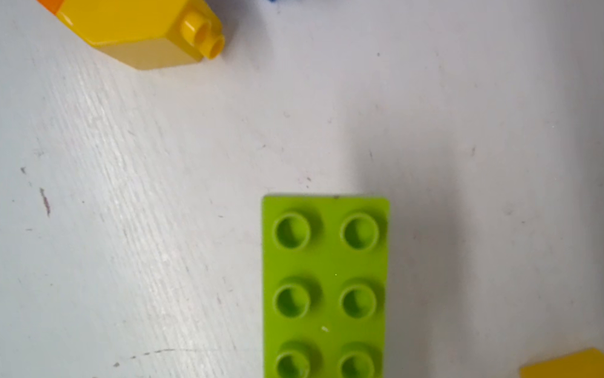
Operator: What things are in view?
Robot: Green studded brick, yellow blocks, bit of something blue
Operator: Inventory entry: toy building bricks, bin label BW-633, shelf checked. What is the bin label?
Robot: BW-633
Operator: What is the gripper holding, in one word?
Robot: Nothing
Operator: What is the distance between the camera and the lime studded plate seen at 326,294? Tell me briefly.
Robot: 9.9cm or so.
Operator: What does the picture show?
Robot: A lime green studded toy brick lies on a scuffed white surface, with yellow pieces partly visible near the edges.
Operator: If I drew a straight line from the lime studded plate seen at 326,294 to pixel 53,310, how long would it be? Tell me briefly.
Robot: Somewhere around 12.8cm.
Operator: So how far away from us is pixel 304,139 in this picture? Answer in a sentence.
Robot: Pixel 304,139 sits about 15.6cm away.
